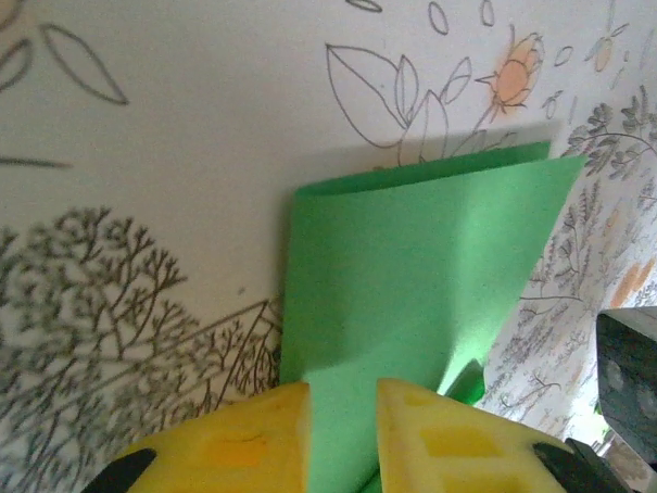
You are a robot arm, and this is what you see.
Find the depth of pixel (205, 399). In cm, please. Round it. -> 8 cm
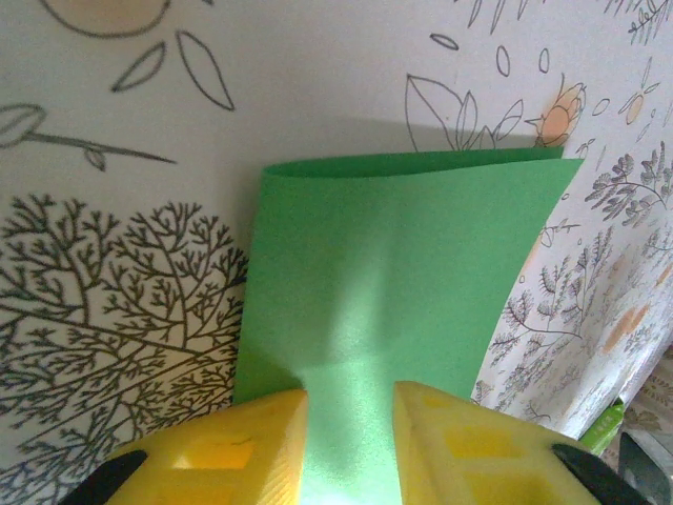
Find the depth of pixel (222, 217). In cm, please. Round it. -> 6 cm
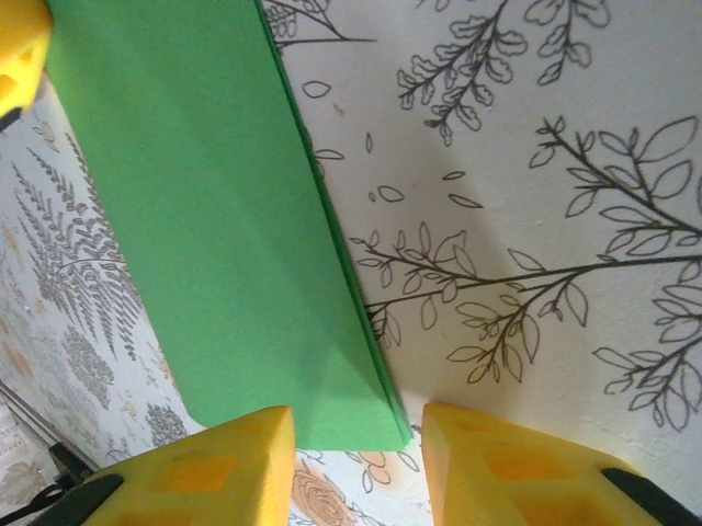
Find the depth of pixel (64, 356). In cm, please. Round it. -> 27 cm
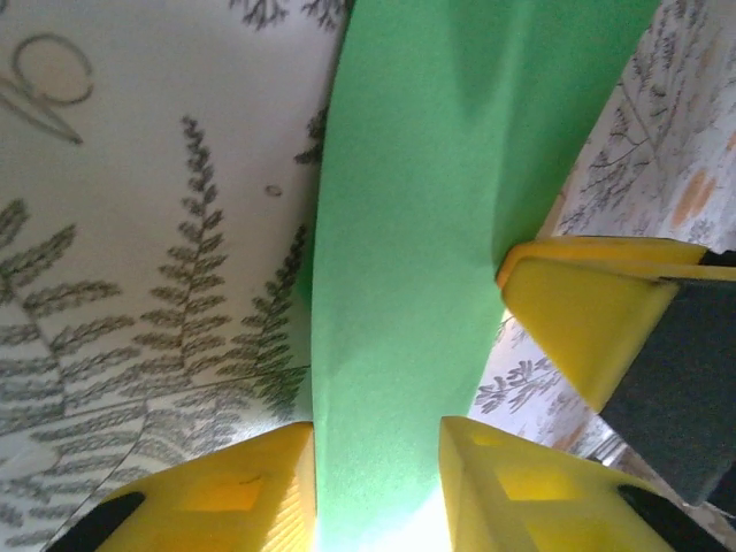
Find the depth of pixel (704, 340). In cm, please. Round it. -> 10 cm
